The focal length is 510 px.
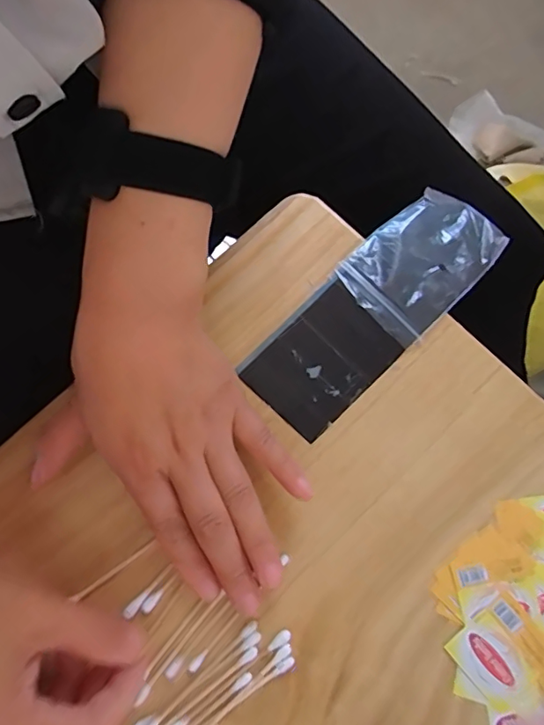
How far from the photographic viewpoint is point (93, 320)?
0.23 metres

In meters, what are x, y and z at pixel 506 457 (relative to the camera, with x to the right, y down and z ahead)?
(0.127, 0.051, 0.279)

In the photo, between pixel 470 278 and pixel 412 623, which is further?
pixel 470 278

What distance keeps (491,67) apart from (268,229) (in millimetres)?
956

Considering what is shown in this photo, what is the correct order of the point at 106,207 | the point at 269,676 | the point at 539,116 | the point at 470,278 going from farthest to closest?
the point at 539,116 → the point at 470,278 → the point at 269,676 → the point at 106,207

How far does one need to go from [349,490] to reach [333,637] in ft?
0.24

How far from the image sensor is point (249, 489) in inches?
10.03

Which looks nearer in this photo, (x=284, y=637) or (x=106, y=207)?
(x=106, y=207)

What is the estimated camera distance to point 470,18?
1.07 meters

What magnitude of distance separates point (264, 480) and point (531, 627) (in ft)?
0.50

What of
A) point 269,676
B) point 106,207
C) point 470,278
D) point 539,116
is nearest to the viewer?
point 106,207

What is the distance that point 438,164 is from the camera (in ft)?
1.29

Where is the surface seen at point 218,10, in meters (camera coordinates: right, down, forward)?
(-0.021, -0.138, 0.202)

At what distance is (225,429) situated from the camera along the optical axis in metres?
0.26

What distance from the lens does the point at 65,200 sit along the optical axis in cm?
26.9

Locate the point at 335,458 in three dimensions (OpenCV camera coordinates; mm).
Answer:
(35, 53, 281)

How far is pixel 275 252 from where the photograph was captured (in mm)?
310

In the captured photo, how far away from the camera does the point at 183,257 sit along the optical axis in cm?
22.6

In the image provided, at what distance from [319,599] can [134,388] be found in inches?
5.66

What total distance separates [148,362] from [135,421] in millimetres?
29

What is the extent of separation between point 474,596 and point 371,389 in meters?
0.12

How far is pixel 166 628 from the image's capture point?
0.26m

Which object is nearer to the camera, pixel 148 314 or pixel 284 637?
pixel 148 314
